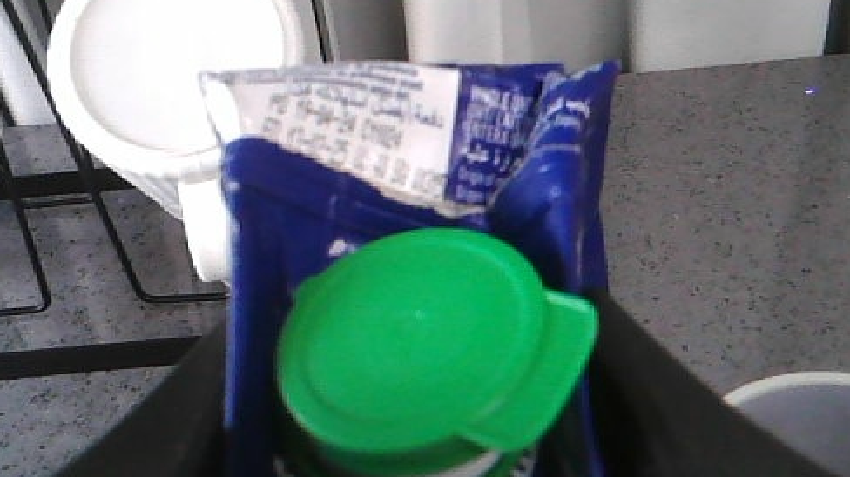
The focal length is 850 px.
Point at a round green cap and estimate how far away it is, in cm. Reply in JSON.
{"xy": [429, 349], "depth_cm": 8.7}
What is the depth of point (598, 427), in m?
0.097
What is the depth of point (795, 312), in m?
0.348
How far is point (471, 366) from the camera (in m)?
0.085
